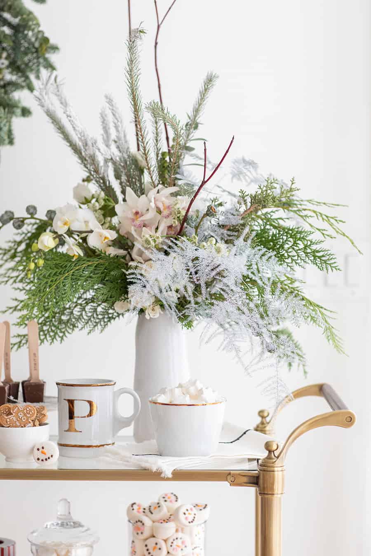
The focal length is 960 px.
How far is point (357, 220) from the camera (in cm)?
183.3
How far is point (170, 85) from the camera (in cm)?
183.7
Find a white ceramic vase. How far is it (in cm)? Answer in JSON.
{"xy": [157, 364], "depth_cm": 141.6}
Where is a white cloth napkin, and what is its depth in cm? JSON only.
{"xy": [226, 454], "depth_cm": 131.3}
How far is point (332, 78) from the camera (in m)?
1.844
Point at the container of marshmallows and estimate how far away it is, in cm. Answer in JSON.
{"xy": [187, 419], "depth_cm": 127.4}
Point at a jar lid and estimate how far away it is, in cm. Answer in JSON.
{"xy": [63, 530], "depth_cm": 142.5}
